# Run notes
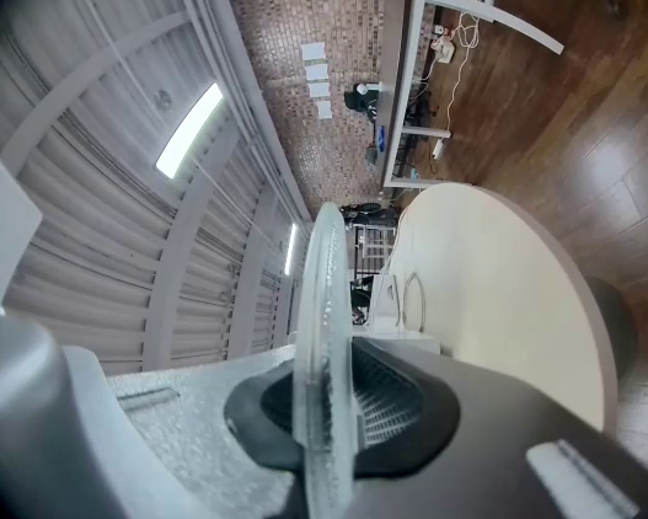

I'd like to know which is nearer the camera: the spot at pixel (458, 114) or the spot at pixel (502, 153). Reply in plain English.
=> Of the spot at pixel (458, 114) and the spot at pixel (502, 153), the one in front from the camera's view is the spot at pixel (502, 153).
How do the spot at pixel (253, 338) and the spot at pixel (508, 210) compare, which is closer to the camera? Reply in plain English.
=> Measured from the camera, the closer of the spot at pixel (253, 338) and the spot at pixel (508, 210) is the spot at pixel (508, 210).
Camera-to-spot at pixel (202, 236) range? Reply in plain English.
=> The camera sees the spot at pixel (202, 236) at a depth of 7.3 ft.
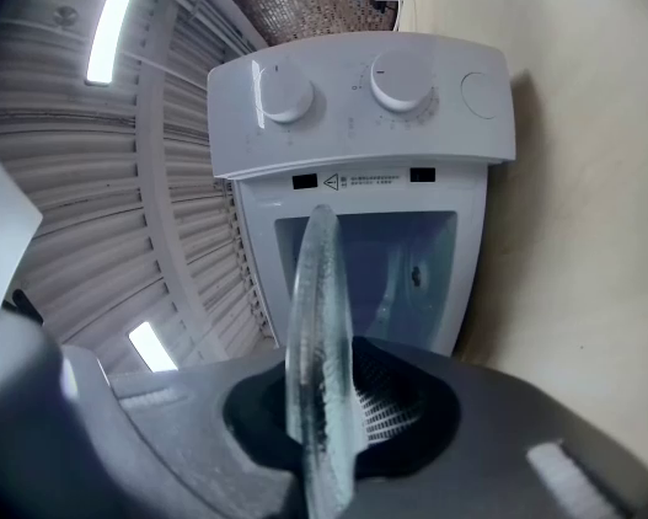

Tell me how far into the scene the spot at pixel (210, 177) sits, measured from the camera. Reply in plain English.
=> The spot at pixel (210, 177) has a depth from the camera of 7.4 ft.
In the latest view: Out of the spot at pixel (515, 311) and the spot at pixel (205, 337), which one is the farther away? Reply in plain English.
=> In terms of distance to the camera, between the spot at pixel (515, 311) and the spot at pixel (205, 337) the larger belongs to the spot at pixel (205, 337).
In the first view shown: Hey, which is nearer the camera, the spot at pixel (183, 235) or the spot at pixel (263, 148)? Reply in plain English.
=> From the camera's viewpoint, the closer of the spot at pixel (183, 235) and the spot at pixel (263, 148) is the spot at pixel (183, 235).
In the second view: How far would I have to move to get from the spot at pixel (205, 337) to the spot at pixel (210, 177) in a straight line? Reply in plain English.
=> Straight-line distance, the spot at pixel (205, 337) to the spot at pixel (210, 177): 6.6 ft.
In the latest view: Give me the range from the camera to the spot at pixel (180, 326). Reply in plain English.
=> The distance between the lens and the spot at pixel (180, 326) is 5.9 ft.
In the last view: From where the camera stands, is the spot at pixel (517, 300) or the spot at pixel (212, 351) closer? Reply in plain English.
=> Of the spot at pixel (212, 351) and the spot at pixel (517, 300), the one nearer the lens is the spot at pixel (517, 300).
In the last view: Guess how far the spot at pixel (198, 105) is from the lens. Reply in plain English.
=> The spot at pixel (198, 105) sits 5.8 ft from the camera.
